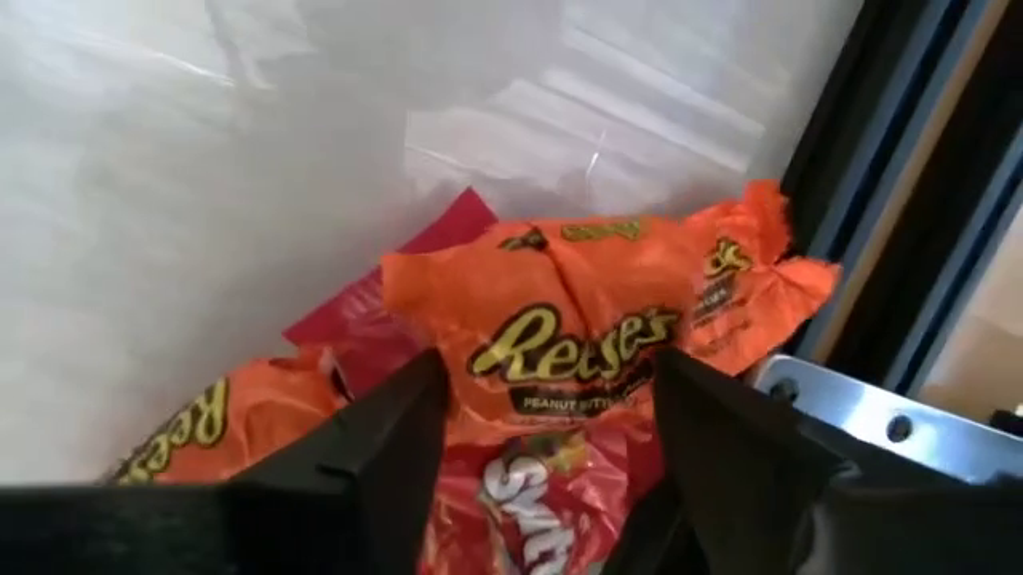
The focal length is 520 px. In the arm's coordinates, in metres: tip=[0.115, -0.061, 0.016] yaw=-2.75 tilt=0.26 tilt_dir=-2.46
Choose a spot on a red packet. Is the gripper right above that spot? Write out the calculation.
Red packet: at (349, 325)
Going straight down, the gripper lands at: (558, 375)
Error right in the image ~ -0.042 m
Error up in the image ~ 0.009 m
Image right, in the arm's axes = (cos(yaw), sin(yaw)) = (cos(-2.75), sin(-2.75)) = (-0.924, -0.382)
Image up, in the arm's axes = (-sin(yaw), cos(yaw)) = (0.382, -0.924)
Move = error right * image right + error up * image up = -0.042 * (-0.924, -0.382) + 0.009 * (0.382, -0.924) = (0.042, 0.008) m
Target = tip + move = (0.115, -0.061) + (0.042, 0.008) = (0.157, -0.053) m
Length of the move = sqrt(0.042**2 + 0.008**2) = 0.043 m
Lined up (within 0.02 m)? 0.043 >= 0.02, so no
